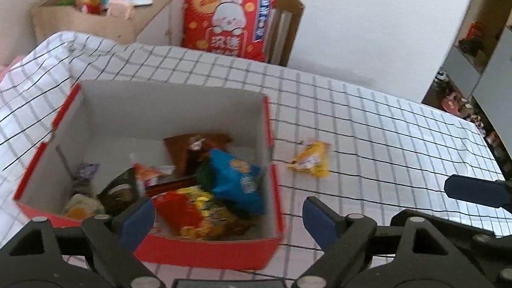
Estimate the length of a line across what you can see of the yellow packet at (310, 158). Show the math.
Real span: about 5.1 cm
Edges: (307, 172), (316, 140)
Span in pixels = sqrt((316 - 307)^2 + (172 - 140)^2) = 33 px
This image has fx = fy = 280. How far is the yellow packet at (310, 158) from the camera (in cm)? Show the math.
Depth = focal length * real span / span in pixels = 280 * 5.1 / 33 = 43.3 cm
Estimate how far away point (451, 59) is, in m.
2.240
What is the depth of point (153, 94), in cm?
38.5
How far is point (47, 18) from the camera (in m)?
0.602
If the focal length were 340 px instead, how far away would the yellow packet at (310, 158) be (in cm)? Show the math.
Depth = focal length * real span / span in pixels = 340 * 5.1 / 33 = 52.5 cm
